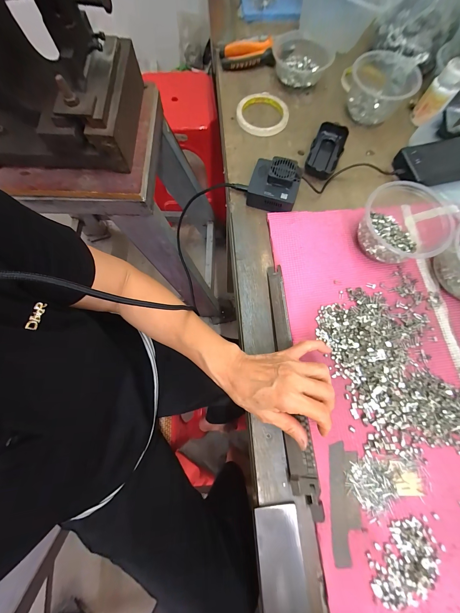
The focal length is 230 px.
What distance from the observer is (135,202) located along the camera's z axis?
46.6 cm

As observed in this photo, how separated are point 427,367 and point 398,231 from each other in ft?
0.67

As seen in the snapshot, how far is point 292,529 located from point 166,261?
23.81 inches

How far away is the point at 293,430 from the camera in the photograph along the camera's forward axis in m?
0.27

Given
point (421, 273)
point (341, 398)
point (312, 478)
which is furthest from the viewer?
point (421, 273)

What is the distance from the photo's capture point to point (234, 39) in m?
0.47

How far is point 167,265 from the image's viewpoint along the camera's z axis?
0.68 m

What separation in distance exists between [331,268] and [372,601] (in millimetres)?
388

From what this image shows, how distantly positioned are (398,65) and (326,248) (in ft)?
1.41

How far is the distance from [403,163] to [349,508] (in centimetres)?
52.7

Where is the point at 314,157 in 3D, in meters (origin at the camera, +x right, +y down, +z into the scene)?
(0.151, -0.266, 0.419)

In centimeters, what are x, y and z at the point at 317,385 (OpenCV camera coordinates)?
(9.7, 8.8, 25.9)

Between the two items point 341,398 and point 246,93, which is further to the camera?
point 246,93

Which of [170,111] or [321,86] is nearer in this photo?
[321,86]

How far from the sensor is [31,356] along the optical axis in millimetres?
192

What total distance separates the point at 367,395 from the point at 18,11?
76.4cm

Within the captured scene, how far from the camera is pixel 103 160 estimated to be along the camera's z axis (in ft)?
1.40

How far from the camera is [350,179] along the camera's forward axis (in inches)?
16.34

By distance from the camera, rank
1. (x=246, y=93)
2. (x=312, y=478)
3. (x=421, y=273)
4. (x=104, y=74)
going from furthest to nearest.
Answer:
1. (x=246, y=93)
2. (x=104, y=74)
3. (x=421, y=273)
4. (x=312, y=478)

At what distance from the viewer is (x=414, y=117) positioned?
43.5 centimetres

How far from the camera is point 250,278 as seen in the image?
364 millimetres

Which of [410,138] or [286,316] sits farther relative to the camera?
[410,138]

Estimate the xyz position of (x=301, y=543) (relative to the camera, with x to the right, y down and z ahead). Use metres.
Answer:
(0.084, 0.279, 0.275)
